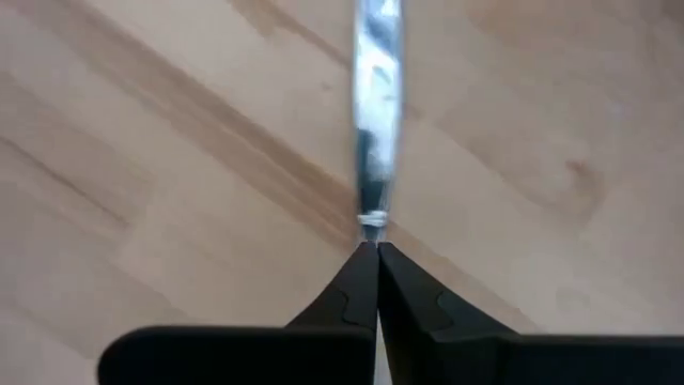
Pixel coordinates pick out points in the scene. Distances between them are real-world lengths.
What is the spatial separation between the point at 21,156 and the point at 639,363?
21.3 cm

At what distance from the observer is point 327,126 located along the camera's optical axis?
157 millimetres

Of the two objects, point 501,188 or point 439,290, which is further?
point 501,188

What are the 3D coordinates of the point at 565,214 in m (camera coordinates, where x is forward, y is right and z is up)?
(0.166, 0.108, -0.010)

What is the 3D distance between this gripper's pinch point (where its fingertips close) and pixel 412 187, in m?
0.06

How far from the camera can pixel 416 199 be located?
162 millimetres

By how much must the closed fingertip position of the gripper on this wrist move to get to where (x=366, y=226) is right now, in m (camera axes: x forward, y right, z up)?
(0.052, 0.000, 0.004)

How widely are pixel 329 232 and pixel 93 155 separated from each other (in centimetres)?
11.2

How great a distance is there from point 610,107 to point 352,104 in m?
0.12

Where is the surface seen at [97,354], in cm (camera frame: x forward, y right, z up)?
(16.5, -11.8, -7.7)

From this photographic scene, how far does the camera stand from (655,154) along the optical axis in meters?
0.17

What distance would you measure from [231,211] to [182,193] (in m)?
0.02

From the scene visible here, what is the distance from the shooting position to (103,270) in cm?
16.0

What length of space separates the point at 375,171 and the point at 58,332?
0.17 meters

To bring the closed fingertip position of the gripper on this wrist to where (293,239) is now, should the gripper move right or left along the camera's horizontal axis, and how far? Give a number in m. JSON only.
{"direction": "left", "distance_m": 0.034}

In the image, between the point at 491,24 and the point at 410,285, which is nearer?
the point at 410,285

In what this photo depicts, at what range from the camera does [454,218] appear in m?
0.16

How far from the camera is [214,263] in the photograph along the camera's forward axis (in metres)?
0.16

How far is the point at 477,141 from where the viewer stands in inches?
6.31

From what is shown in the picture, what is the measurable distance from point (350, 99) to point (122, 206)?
0.376 feet

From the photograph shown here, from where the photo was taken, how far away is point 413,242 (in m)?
0.16

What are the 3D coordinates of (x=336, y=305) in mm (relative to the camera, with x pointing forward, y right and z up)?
(65, -1, -21)

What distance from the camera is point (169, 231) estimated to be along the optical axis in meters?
0.16

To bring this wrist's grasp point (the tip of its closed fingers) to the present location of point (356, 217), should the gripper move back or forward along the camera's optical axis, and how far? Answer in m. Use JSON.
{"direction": "forward", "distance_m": 0.053}

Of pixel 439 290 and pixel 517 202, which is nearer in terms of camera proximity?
pixel 439 290
